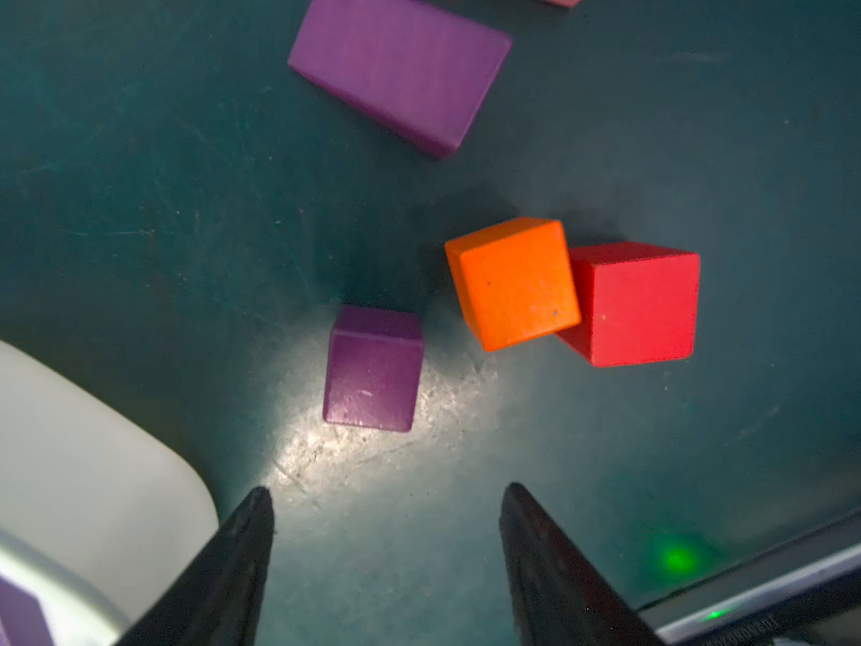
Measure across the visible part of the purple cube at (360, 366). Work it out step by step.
True span ≈ 2.8 cm
Edges: (328, 362), (420, 374)
Span in pixels = √((420 - 328)² + (374 - 362)²) = 93 px
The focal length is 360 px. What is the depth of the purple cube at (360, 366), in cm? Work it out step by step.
Distance from the camera = focal length · true span / span in pixels = 360 · 2.8 / 93 = 10.8 cm
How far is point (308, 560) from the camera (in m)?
0.160
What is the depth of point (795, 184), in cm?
12.4
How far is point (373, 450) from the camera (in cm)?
14.9
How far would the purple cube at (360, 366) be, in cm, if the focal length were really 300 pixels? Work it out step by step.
Distance from the camera = focal length · true span / span in pixels = 300 · 2.8 / 93 = 9.0 cm
